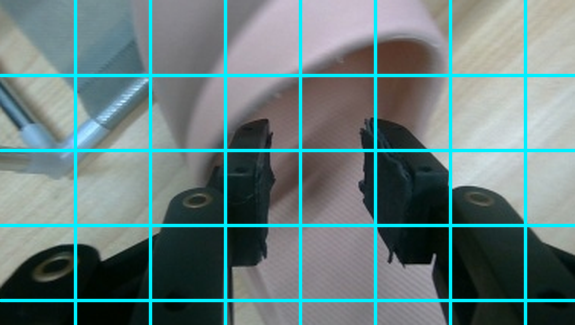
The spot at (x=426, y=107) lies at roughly 0.156m from the camera.
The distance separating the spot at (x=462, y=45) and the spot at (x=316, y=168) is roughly 0.095m.
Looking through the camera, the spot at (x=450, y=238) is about 0.073m away.
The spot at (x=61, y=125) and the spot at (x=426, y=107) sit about 0.183m from each other.
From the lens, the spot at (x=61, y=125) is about 0.172m away.
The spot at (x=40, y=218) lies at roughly 0.171m from the camera.
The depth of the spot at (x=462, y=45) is 0.159m.
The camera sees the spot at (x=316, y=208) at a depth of 0.160m.
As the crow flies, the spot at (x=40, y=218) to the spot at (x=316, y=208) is 0.139m.
